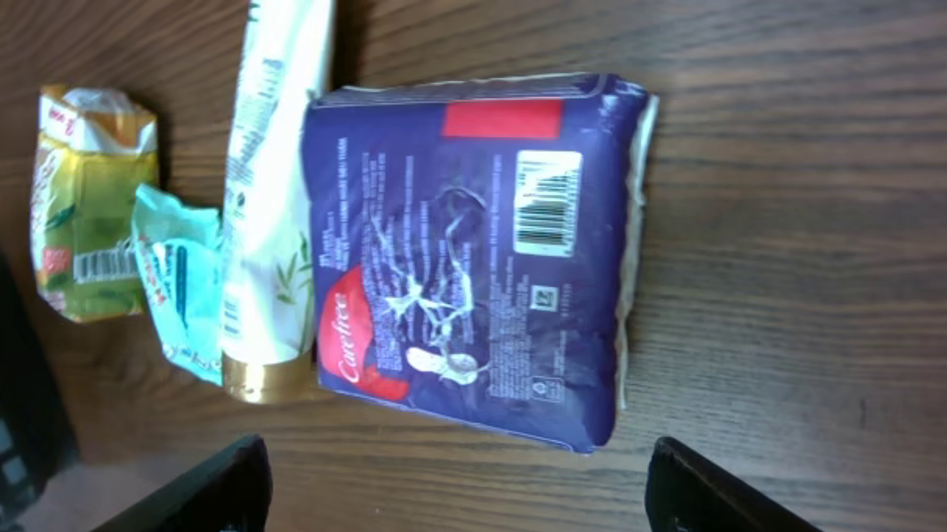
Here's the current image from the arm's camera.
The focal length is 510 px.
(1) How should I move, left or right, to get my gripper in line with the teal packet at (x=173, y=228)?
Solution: That's left.
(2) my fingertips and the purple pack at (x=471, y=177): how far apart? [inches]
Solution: The fingertips are 3.8 inches from the purple pack at (x=471, y=177).
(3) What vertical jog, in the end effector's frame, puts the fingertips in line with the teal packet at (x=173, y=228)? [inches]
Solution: The TCP, moving up or down in gripper coordinates to center on the teal packet at (x=173, y=228), needs to go 0.8 inches down.
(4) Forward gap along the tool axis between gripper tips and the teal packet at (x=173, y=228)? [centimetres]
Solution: 19.8 centimetres forward.
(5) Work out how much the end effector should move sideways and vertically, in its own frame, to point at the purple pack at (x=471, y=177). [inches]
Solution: The alignment correction needed for the purple pack at (x=471, y=177) in the gripper's own frame is 0.2 inches right and 1.3 inches up.
